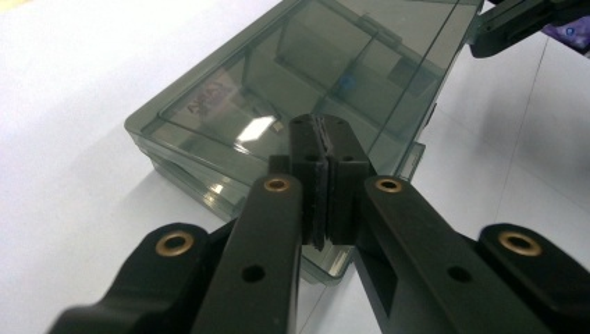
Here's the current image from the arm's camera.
Q1. Estimate the distance between the camera and the spot at pixel (418, 202). (in cm) Digits only.
A1. 7.4

Q2. Length of the straight line joining the spot at pixel (80, 93) and the spot at pixel (548, 237), in cm? Digits only.
A2. 37.8

Q3. Judging from the image, how far is the spot at pixel (398, 287) from the spot at pixel (145, 39), in cm? Digits only.
A3. 26.1

